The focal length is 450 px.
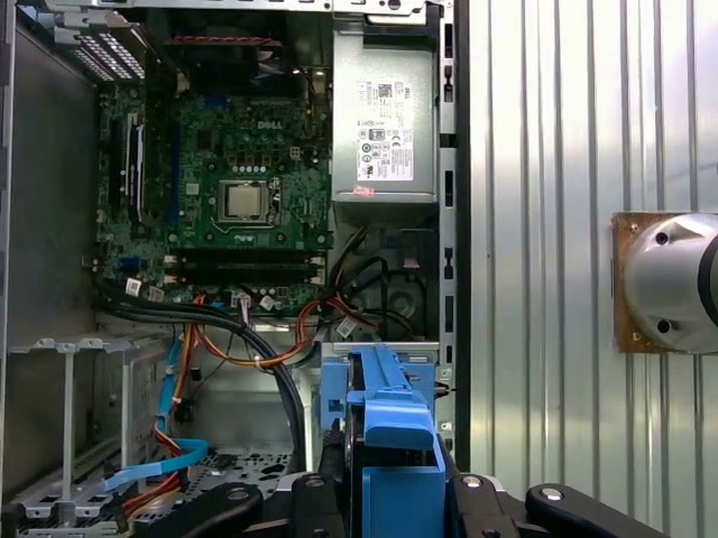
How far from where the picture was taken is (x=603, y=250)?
498mm

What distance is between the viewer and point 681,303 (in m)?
0.42

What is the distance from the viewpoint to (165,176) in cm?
43.9

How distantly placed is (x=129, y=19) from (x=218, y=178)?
0.540 feet

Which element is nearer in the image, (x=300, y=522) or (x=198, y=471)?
(x=300, y=522)

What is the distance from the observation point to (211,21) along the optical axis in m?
0.33

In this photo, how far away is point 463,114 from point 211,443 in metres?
0.41

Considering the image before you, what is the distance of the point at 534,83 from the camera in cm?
50.4

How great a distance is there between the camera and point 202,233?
1.525 feet

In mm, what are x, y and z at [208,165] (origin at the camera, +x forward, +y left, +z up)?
(467, 160, 116)

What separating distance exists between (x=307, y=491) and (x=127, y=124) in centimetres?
47.7

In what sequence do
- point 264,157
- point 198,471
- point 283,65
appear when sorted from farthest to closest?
point 264,157 → point 198,471 → point 283,65

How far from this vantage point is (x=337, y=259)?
1.550 ft

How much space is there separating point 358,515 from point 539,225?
17.77 inches

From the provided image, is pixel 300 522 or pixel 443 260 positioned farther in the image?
pixel 443 260

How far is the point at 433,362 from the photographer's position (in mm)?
326

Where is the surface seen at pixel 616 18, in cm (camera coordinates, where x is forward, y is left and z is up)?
(50.9, -29.8, 29.8)

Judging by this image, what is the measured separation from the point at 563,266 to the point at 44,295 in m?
0.52

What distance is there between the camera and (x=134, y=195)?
0.39m

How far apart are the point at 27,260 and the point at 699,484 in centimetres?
71.9

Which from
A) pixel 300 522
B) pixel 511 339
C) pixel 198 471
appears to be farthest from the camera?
pixel 511 339

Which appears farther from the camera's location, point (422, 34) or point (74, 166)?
point (74, 166)

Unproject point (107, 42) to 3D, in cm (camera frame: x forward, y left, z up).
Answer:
(38.6, 22.2, 20.5)
